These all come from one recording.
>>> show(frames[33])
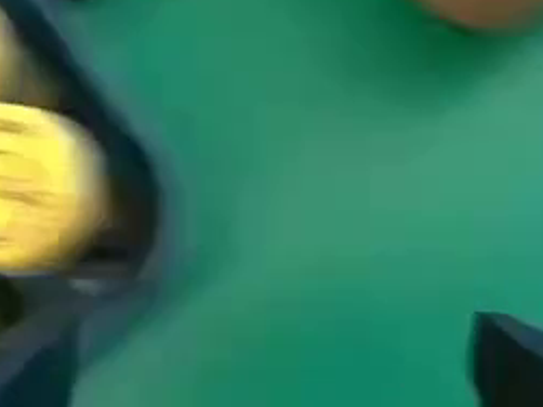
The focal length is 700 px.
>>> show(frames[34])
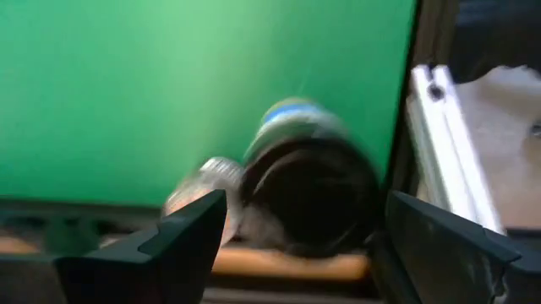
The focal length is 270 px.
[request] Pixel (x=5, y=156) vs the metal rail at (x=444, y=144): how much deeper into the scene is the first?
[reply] The difference in camera distance, pixel (x=5, y=156) minus the metal rail at (x=444, y=144), is 5.5 cm.
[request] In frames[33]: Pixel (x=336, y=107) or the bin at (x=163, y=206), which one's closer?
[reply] Between the bin at (x=163, y=206) and pixel (x=336, y=107), the one closer to the camera is the bin at (x=163, y=206).
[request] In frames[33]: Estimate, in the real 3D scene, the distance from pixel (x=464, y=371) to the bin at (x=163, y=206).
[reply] From pixel (x=464, y=371) to the bin at (x=163, y=206) it is 15.9 cm.
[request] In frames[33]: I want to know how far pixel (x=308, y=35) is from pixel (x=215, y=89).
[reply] The distance from pixel (x=308, y=35) to pixel (x=215, y=89) is 4.8 cm.
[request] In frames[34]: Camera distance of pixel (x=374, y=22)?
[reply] The camera sees pixel (x=374, y=22) at a depth of 16.1 cm.
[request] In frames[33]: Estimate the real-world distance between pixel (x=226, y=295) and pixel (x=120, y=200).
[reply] The estimated distance from pixel (x=120, y=200) to pixel (x=226, y=295) is 9.4 cm.
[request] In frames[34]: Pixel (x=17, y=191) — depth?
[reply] By my estimate, pixel (x=17, y=191) is 20.4 cm from the camera.
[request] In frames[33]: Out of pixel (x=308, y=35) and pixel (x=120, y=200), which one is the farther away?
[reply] Of pixel (x=308, y=35) and pixel (x=120, y=200), the one farther from the camera is pixel (x=308, y=35).
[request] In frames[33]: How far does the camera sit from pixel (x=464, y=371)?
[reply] Pixel (x=464, y=371) is at a depth of 30.9 cm.
